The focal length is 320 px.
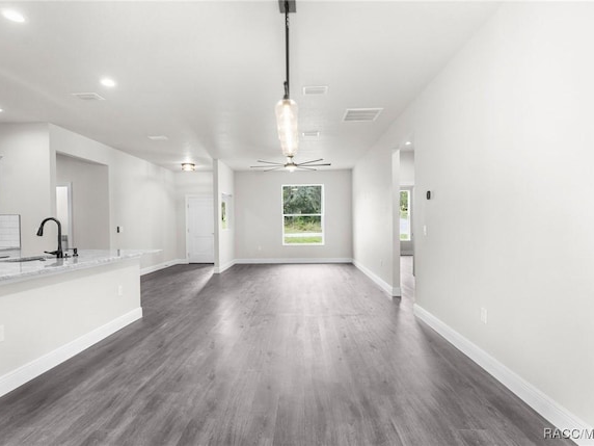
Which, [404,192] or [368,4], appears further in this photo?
[404,192]

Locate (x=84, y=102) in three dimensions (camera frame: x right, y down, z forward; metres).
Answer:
(-2.68, -1.52, 4.00)

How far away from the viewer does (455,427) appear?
1.91 metres

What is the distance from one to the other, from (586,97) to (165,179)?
8.87 metres

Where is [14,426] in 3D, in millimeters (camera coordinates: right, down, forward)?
(-1698, 1221, 1897)

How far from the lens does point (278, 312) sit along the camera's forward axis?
4374 mm

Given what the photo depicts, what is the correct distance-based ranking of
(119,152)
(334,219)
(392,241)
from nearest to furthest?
(392,241) < (119,152) < (334,219)

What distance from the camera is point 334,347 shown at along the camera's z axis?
10.2 ft

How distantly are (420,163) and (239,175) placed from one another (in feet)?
21.2

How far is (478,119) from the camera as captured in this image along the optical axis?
2.71m

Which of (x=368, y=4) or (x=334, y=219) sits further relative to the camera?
(x=334, y=219)

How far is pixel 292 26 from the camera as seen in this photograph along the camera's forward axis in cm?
253

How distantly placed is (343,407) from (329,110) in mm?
3582

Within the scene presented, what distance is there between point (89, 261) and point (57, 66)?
192cm

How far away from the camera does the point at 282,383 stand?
95.7 inches

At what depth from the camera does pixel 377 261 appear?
6.44 m

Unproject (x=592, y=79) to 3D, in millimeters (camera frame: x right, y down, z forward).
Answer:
(1492, -725, 1678)

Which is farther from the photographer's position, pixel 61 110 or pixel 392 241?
pixel 392 241

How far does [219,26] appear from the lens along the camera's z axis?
8.29 ft

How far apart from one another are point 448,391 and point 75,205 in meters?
7.22

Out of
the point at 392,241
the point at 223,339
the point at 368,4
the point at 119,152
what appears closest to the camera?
the point at 368,4

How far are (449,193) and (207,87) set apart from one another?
9.30 ft

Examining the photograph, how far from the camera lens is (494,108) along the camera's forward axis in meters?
2.48
